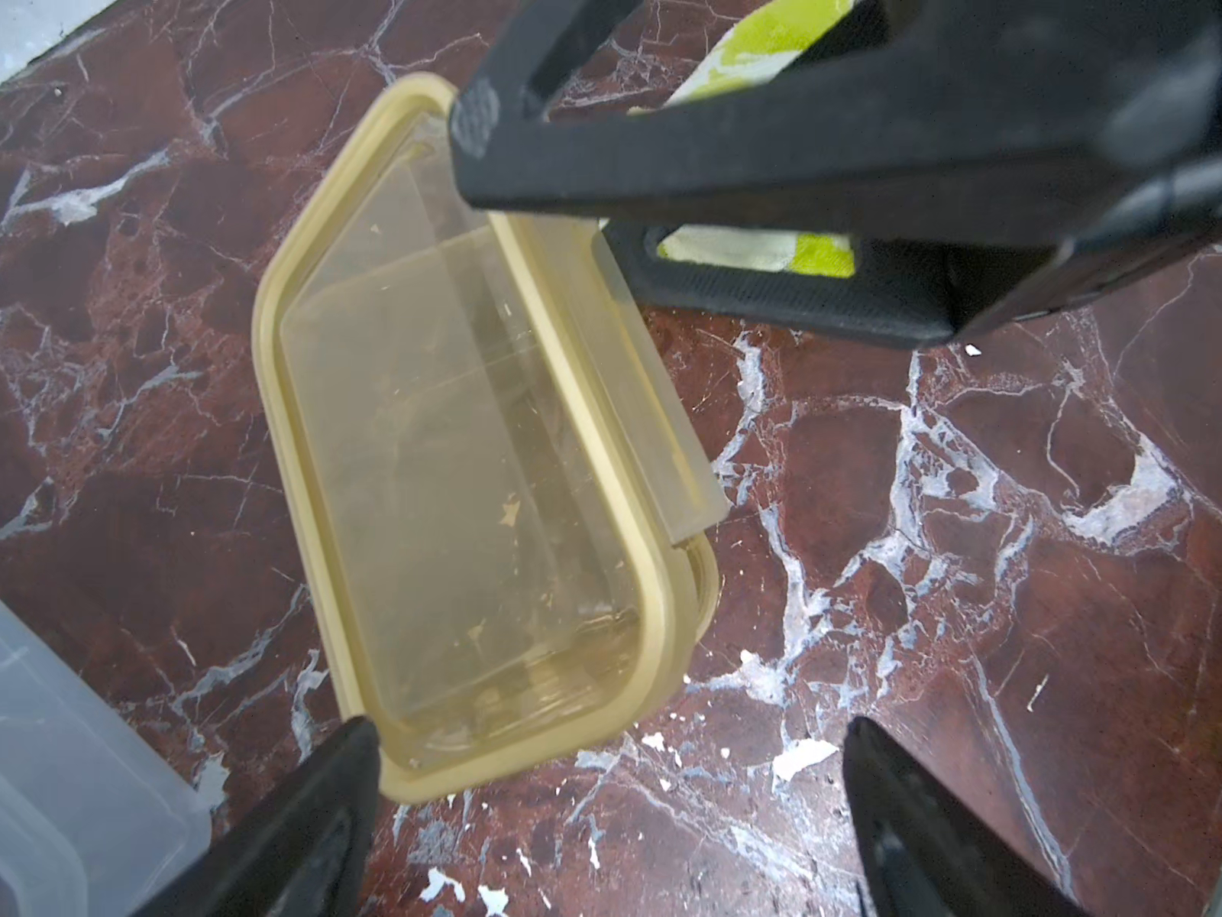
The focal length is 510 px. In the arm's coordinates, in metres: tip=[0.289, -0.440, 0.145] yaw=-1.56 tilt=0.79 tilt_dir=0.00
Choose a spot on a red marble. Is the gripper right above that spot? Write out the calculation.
Red marble: pixel (1029, 539)
Where the gripper would land: (616, 738)
Gap right in the picture ≈ 0.191 m
Gap up in the picture ≈ 0.058 m
Picture right, in the arm's axes = (cos(yaw), sin(yaw)) = (cos(-1.56), sin(-1.56)) = (0.011, -1.000)
Picture up, in the arm's axes = (-sin(yaw), cos(yaw)) = (1.000, 0.011)
Move = gap right * picture right + gap up * picture up = 0.191 * (0.011, -1.000) + 0.058 * (1.000, 0.011) = (0.060, -0.190) m
Goal = tip + move = (0.289, -0.440) + (0.060, -0.190) = (0.349, -0.630) m
Length of the move = sqrt(0.060^2 + (-0.190)^2) = 0.199 m
Lined up (within 0.02 m)? 0.199 >= 0.02, so no
